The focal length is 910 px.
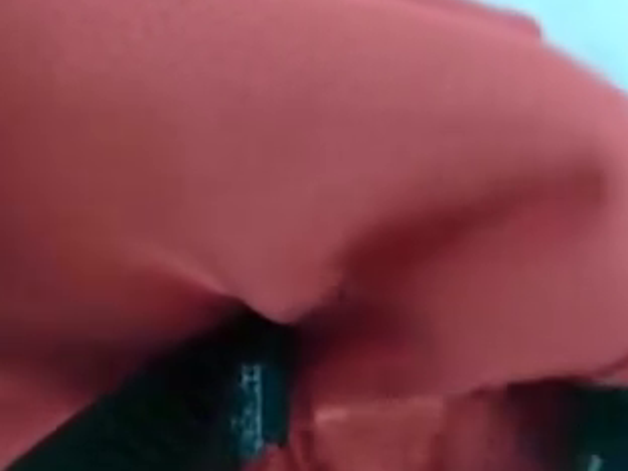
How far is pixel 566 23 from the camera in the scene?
9.0 cm

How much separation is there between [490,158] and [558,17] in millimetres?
16

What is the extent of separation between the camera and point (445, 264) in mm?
103

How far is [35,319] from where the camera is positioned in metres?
0.115

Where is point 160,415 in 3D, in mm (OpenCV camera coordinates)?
(-18, 21, 106)

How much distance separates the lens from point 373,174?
0.099 meters

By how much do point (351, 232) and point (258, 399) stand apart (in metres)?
0.027

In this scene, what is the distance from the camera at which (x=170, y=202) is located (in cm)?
10.2

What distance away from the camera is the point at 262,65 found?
9.3cm

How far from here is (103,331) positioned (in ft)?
0.386

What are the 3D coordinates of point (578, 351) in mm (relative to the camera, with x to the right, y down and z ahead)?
(30, 13, 103)

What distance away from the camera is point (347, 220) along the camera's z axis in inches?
4.05

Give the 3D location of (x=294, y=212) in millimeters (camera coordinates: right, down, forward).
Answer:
(-2, -3, 103)

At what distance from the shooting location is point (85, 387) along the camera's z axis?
4.88 inches
